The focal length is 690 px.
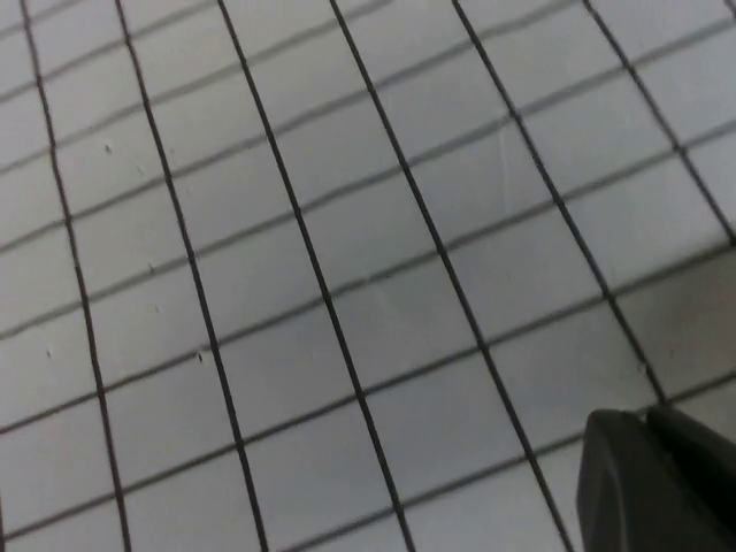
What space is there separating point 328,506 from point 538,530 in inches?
2.84

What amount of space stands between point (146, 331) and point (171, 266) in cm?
3.0

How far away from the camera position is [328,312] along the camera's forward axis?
0.900 ft

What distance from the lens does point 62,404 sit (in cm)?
28.3

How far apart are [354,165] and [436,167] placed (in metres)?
0.035

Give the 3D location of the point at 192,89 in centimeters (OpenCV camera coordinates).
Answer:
(-8.0, -9.2, 32.7)

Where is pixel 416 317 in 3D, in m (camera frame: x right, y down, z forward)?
(0.020, 0.013, 0.266)

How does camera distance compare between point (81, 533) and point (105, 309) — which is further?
point (105, 309)

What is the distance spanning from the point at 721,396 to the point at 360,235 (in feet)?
0.469

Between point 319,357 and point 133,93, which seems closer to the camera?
point 319,357

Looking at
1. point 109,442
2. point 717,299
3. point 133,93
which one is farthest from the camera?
point 133,93

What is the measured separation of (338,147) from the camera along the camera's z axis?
300mm

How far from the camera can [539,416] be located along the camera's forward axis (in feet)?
0.799

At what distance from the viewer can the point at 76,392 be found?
0.283 m

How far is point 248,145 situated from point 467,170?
9.8 centimetres

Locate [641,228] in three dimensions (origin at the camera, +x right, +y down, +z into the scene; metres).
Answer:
(0.103, -0.021, 0.260)

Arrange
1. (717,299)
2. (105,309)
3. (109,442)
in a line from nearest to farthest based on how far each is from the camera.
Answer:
(717,299) < (109,442) < (105,309)

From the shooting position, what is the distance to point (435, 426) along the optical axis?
25.0 centimetres

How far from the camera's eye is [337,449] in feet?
0.834

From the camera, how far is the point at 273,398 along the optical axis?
0.266 m

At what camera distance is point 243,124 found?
314 mm

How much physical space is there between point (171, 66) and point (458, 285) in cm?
17.9

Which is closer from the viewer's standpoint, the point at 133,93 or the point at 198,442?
the point at 198,442
